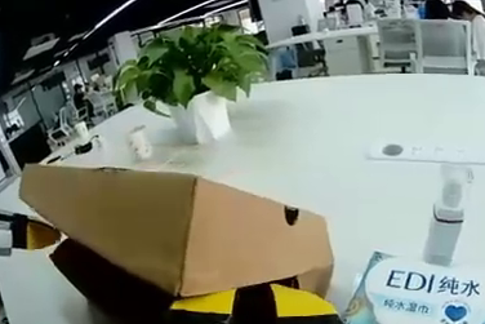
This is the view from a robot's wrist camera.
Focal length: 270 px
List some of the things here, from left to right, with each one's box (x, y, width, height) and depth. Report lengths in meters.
1. white office chair: [48, 106, 24, 45], 4.181 m
2. white paper cup: [74, 121, 15, 22], 1.319 m
3. green potted plant: [116, 25, 151, 118], 0.549 m
4. white paper cup: [129, 125, 23, 35], 0.694 m
5. white office chair: [346, 4, 18, 23], 4.547 m
6. white office chair: [378, 19, 43, 52], 2.483 m
7. white office chair: [415, 21, 60, 54], 1.548 m
8. clear spray bottle: [423, 164, 49, 102], 0.175 m

